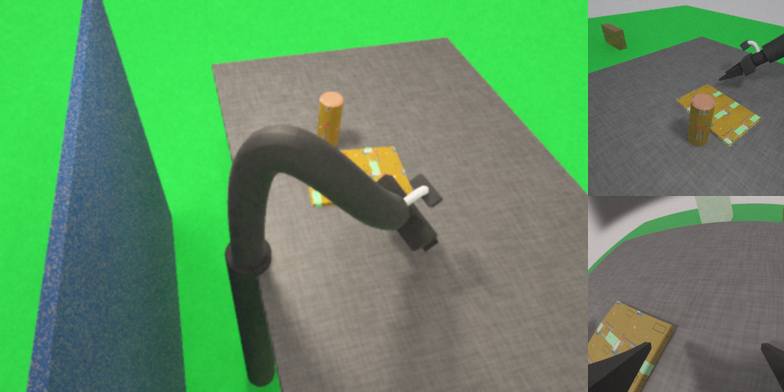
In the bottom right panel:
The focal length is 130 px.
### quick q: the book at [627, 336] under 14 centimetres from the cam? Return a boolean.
false

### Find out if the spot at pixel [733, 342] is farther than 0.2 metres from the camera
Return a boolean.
false

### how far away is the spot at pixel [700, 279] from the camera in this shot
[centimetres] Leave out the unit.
22.4

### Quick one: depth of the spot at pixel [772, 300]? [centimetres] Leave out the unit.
14.9

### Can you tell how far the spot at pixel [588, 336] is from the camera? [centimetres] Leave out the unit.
23.2

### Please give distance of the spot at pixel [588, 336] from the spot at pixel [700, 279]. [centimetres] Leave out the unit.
27.0

